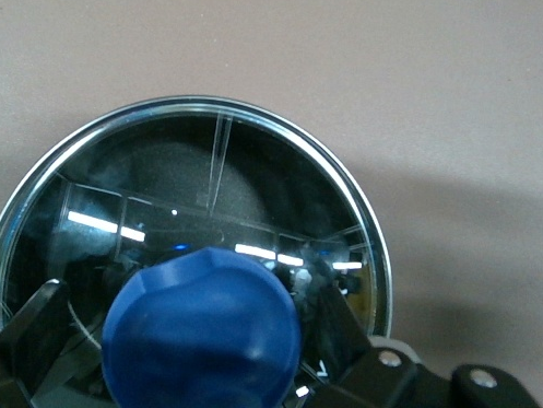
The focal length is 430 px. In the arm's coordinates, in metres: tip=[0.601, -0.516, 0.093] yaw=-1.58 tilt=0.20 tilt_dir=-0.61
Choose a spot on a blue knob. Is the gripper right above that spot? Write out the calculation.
Blue knob: at (200, 331)
Spot straight below the gripper: (193, 310)
Gap right in the picture ~ 0.000 m
Gap up in the picture ~ 0.004 m
Picture right, in the arm's axes = (cos(yaw), sin(yaw)) = (cos(-1.58), sin(-1.58)) = (-0.009, -1.000)
Picture up, in the arm's axes = (-sin(yaw), cos(yaw)) = (1.000, -0.009)
Move = gap right * picture right + gap up * picture up = 0.000 * (-0.009, -1.000) + 0.004 * (1.000, -0.009) = (0.004, 0.000) m
Target = tip + move = (0.601, -0.516) + (0.004, 0.000) = (0.605, -0.516) m
Distance to move = sqrt(0.004**2 + 0.000**2) = 0.004 m
Lined up (within 0.02 m)? 0.004 < 0.02, so yes
